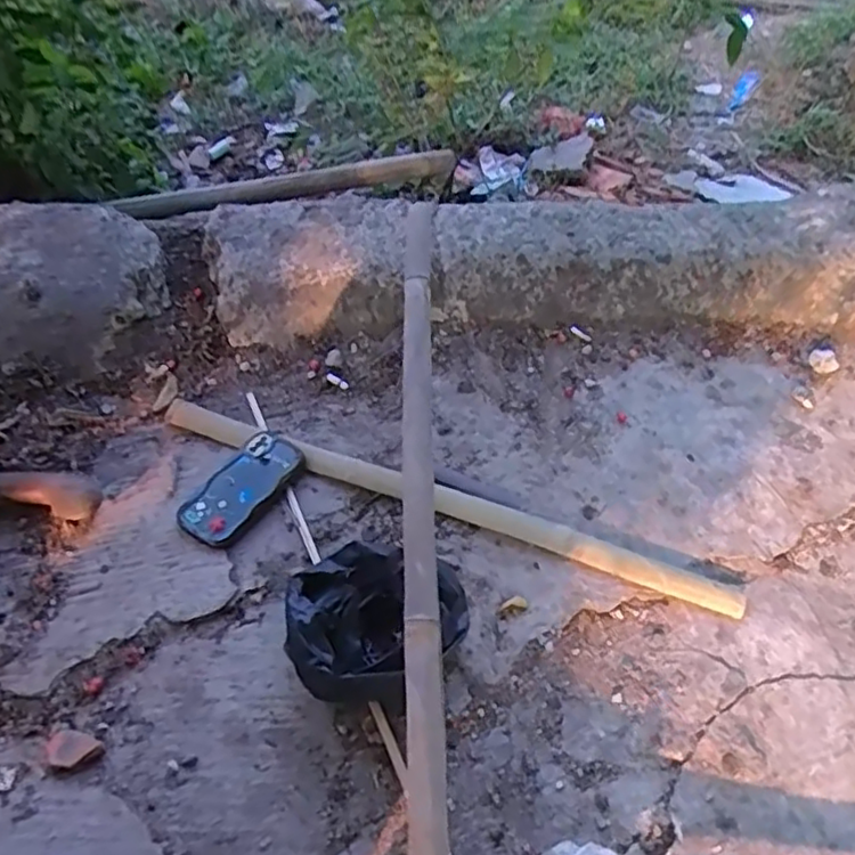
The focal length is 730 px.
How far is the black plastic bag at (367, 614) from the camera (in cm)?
78.7
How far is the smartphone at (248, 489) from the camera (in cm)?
91.4
